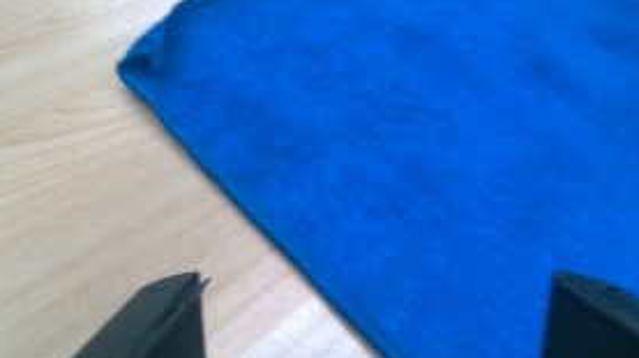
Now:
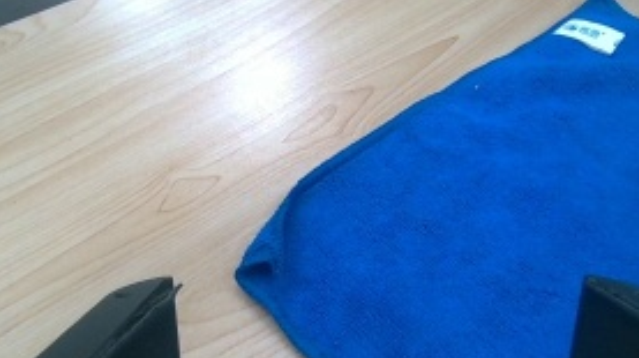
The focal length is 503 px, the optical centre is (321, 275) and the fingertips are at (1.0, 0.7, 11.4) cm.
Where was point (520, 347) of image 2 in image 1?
[381, 147]
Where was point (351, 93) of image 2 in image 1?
out of view
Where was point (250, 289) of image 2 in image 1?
[131, 83]
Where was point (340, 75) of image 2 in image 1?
out of view
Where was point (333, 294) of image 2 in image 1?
[213, 95]
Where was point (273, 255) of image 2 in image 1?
[152, 48]
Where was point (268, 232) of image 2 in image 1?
[150, 29]
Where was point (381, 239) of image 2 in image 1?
[265, 56]
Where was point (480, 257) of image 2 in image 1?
[356, 78]
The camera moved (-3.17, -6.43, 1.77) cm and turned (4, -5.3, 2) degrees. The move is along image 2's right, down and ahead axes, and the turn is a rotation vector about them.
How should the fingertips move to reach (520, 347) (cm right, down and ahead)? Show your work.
Same point in image 1: (381, 147)
Lens distortion: small
Without the rotation = (381, 147) rotated by (-4, 5.3, -2) degrees = (424, 179)
Shift in y = 179 − 347 = -168 px
Pixels from centre = 179 − 275 = -96 px
Depth = (focal length × move down − pixels from centre × move ahead) ÷ shift = (503 × (-6.43) − (-96) × 1.77) ÷ (-168) = (-3234.29 − (-169.92)) ÷ (-168) = -3064.37 ÷ (-168) = 18.2 cm
Right of the camera = (x − centre x) × depth ÷ focal length = (520 − 321) × 18.2 ÷ 503 = 7.2 cm
Down from the camera = (y − centre y) × depth ÷ focal length = (347 − 275) × 18.2 ÷ 503 = 2.6 cm
Offset = (right, down, depth) − fingertips = (7.2, 2.6, 18.2) − (1.0, 0.7, 11.4) = (6.2, 1.9, 6.8) cm
Between the fingers? no
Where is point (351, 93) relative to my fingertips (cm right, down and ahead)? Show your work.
Same point in image 1: out of view, so can't triangulate
Estimated depth ≈ 26.4 cm
Right of the camera = (x − centre x) × depth ÷ focal length = (351 − 321) × 26.4 ÷ 503 = 1.6 cm
Down from the camera = (y − centre y) × depth ÷ focal length = (93 − 275) × 26.4 ÷ 503 = -9.6 cm
Offset = (right, down, depth) − fingertips = (1.6, -9.6, 26.4) − (1.0, 0.7, 11.4) = (0.6, -10.3, 15.0) cm
Between the fingers? no
